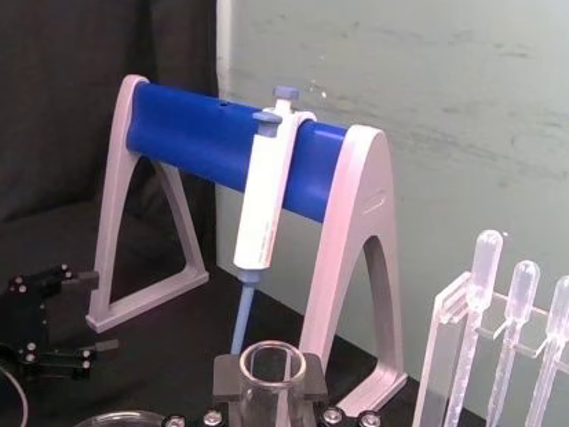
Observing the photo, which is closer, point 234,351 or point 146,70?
point 234,351

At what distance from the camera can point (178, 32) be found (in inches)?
35.83

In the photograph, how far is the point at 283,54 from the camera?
36.70 inches

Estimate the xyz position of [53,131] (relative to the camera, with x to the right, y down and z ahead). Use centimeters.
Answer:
(-36.8, -13.0, 82.6)

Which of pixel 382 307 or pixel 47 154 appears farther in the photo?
pixel 47 154

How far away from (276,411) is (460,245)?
0.724 m

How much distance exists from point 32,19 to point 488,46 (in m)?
0.626

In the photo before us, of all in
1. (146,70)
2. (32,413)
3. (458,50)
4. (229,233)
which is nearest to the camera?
(32,413)

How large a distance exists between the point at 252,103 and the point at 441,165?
38.3 cm

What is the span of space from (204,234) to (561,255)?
26.76 inches

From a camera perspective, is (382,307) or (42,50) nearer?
(382,307)

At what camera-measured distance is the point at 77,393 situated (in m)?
0.510

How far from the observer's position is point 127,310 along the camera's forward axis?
617mm

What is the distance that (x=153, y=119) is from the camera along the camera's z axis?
0.520 metres

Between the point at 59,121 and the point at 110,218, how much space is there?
349 millimetres

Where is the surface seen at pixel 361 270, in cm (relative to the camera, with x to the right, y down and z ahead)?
(13.2, 9.9, 96.9)

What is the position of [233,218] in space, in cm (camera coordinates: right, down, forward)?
(-10.9, 1.0, 114.7)

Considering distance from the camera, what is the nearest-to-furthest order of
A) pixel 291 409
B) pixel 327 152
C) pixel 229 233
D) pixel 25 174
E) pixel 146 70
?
pixel 291 409 < pixel 327 152 < pixel 25 174 < pixel 146 70 < pixel 229 233

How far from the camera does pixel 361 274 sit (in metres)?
0.970

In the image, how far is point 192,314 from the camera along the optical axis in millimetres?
640

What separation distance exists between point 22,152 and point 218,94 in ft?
1.276

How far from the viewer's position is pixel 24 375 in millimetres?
409

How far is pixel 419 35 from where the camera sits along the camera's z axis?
0.761m
